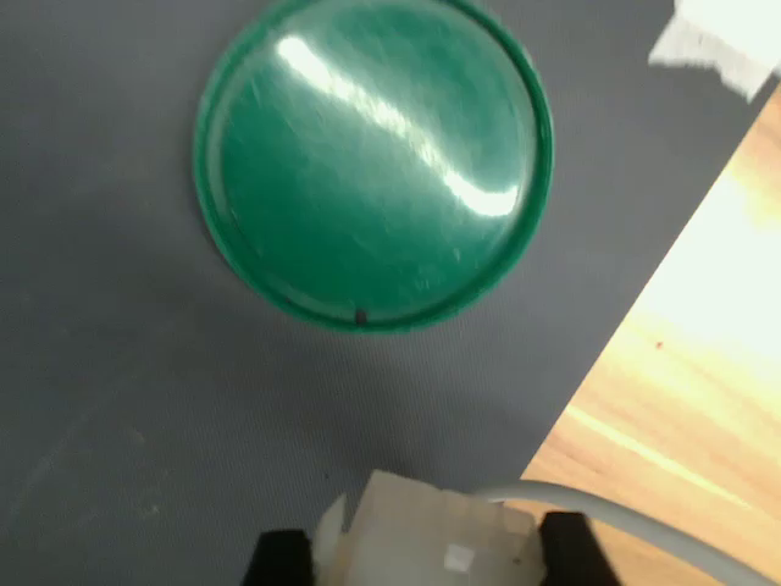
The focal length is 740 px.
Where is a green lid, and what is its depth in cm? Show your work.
Position in the image: (372, 159)
Opposite edges: (193, 166), (552, 166)
Size in pixels = 552 - 193 = 359 px
Actual size: about 8.9 cm
Distance = focal length * actual size / size in pixels = 740 * 8.9 / 359 = 18.3 cm
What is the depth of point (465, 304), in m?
0.193
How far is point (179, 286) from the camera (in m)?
0.192
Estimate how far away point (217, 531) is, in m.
0.205
